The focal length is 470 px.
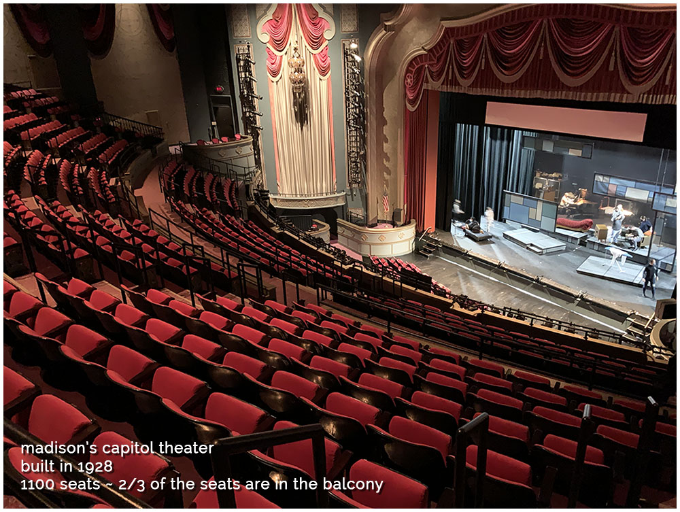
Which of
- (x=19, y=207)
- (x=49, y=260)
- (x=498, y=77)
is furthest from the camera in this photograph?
(x=498, y=77)

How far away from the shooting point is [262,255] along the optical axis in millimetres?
7613

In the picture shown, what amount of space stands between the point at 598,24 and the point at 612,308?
17.9 ft

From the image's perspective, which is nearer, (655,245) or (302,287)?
(302,287)

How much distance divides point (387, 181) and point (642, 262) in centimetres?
682

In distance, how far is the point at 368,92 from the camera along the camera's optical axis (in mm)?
12641

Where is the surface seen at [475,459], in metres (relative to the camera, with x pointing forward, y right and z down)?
(2.76, 0.80, 1.20)

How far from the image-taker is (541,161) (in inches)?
554

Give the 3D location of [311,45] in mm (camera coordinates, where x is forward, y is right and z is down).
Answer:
(12906, -778, -5792)

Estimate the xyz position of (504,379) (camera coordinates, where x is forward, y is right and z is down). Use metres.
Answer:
(4.64, 1.63, 1.22)

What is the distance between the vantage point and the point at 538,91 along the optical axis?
9250 millimetres

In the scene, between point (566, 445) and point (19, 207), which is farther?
point (19, 207)

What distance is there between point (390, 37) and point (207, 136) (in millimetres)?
8033

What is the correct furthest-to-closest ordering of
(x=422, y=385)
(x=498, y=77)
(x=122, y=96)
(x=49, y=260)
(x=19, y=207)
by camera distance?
(x=122, y=96), (x=498, y=77), (x=19, y=207), (x=49, y=260), (x=422, y=385)

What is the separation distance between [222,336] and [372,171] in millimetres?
10330

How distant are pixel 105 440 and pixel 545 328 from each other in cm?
655

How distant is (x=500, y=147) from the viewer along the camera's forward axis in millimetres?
15102

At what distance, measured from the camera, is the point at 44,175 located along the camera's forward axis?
8602mm

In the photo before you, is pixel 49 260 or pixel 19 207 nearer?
pixel 49 260

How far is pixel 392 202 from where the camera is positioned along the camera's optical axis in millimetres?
13609

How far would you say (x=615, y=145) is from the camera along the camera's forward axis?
39.9 ft

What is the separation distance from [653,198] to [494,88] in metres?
5.12

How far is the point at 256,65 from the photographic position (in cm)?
1366
